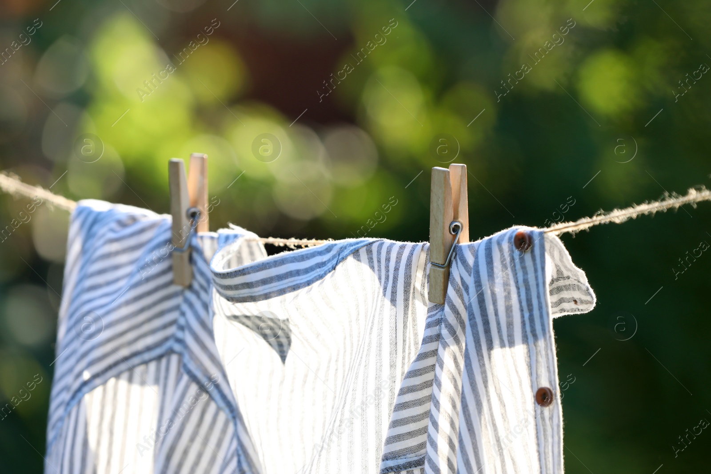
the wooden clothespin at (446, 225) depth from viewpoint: 0.410 m
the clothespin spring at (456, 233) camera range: 0.415 m
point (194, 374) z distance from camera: 0.508 m
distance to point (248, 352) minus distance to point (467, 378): 0.114 m
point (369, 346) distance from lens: 0.454 m
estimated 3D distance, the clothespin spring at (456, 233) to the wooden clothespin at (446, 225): 0.008 m
